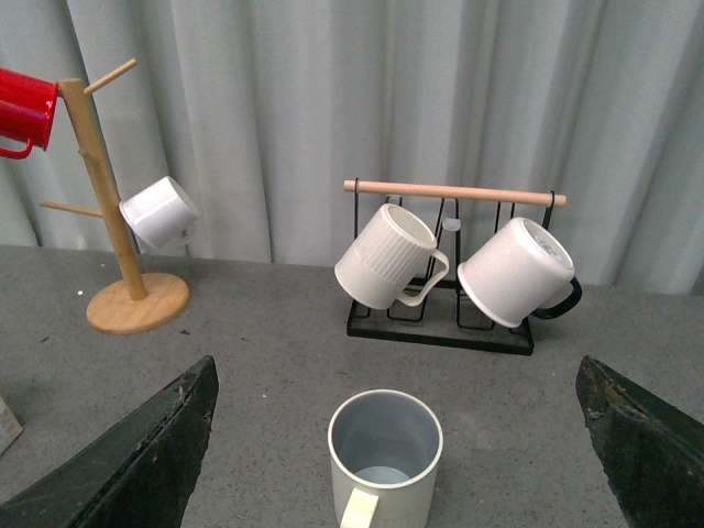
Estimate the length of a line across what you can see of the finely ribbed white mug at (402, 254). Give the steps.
Actual size ≈ 11.4 cm
Edge pixels: (363, 305), (425, 225)
Size in the image = √((425 - 363)² + (305 - 225)²) = 101 px
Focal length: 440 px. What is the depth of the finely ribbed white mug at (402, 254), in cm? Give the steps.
Depth = focal length × actual size / size in the image = 440 × 11.4 / 101 = 49.7 cm
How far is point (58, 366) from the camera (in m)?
0.500
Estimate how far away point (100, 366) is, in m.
0.500
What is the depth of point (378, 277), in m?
0.480
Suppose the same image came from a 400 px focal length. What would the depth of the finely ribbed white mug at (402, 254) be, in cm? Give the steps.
Depth = focal length × actual size / size in the image = 400 × 11.4 / 101 = 45.1 cm
